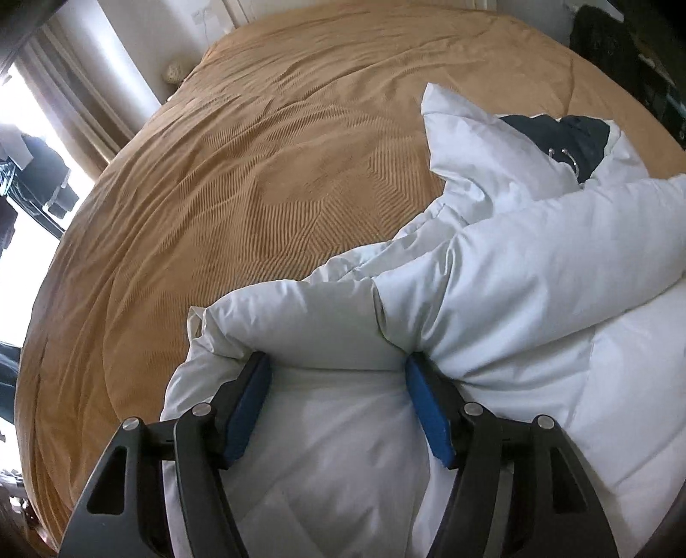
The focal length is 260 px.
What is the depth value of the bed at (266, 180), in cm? 18.0
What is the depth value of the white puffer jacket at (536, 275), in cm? 6.9
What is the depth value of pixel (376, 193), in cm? 15.3
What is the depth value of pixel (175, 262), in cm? 16.8
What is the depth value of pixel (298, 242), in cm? 14.7
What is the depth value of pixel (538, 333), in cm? 7.0
